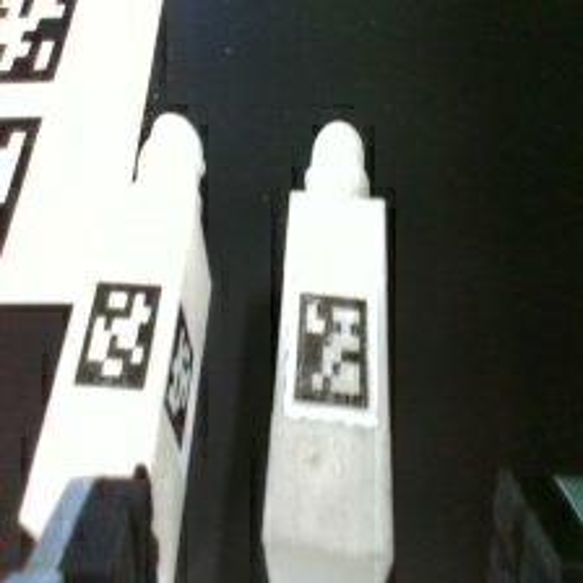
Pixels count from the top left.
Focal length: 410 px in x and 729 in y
> I'd like to know the distance between the black table near x=248, y=105 and the thin flat white marker board near x=32, y=157.
Straight-line distance, the black table near x=248, y=105 to the thin flat white marker board near x=32, y=157: 3.7 in.
> Estimate the distance from the camera to the thin flat white marker board near x=32, y=157.
The camera sees the thin flat white marker board near x=32, y=157 at a depth of 7.0 in.
> The black table near x=248, y=105 is less than 3.3 in from camera, true?
no
> How far does the black-and-white square tag near x=334, y=352 lie from the point of view of this shot?
In camera coordinates, the black-and-white square tag near x=334, y=352 has a depth of 4.4 in.
> How far from the camera would you say point x=537, y=355 is?
The z-distance from the camera to point x=537, y=355 is 5.7 in.
> Does point x=558, y=425 lie farther from the camera than point x=503, y=217?
no
